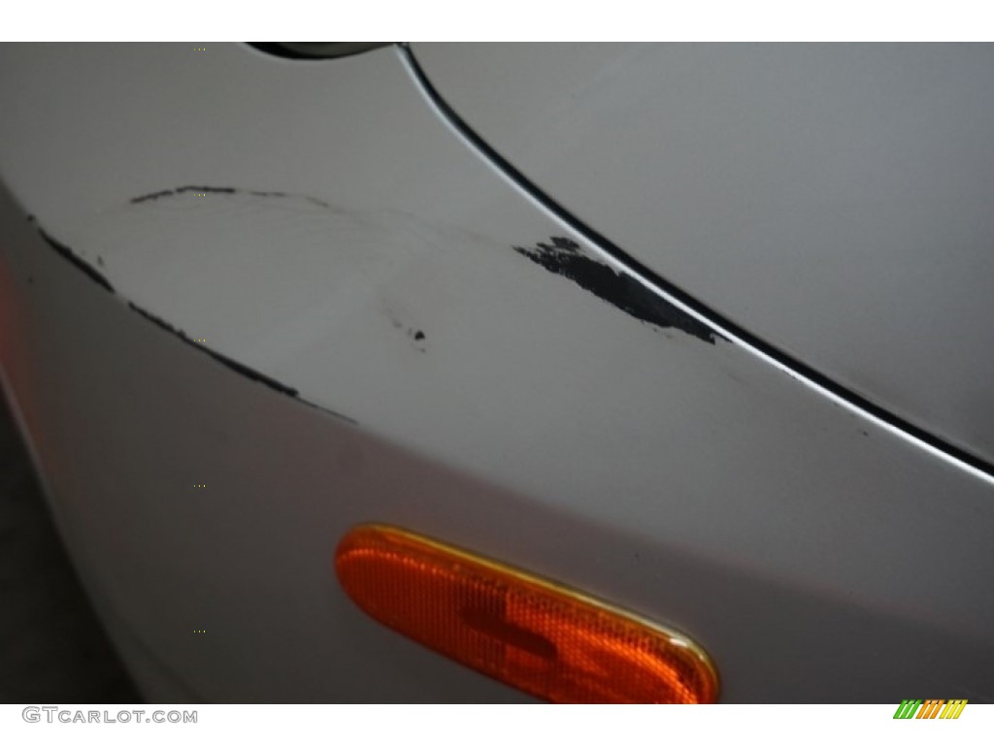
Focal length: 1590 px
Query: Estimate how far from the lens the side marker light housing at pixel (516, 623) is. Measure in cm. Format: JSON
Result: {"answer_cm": 46.0}
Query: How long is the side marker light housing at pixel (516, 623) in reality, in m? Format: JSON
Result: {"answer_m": 0.118}
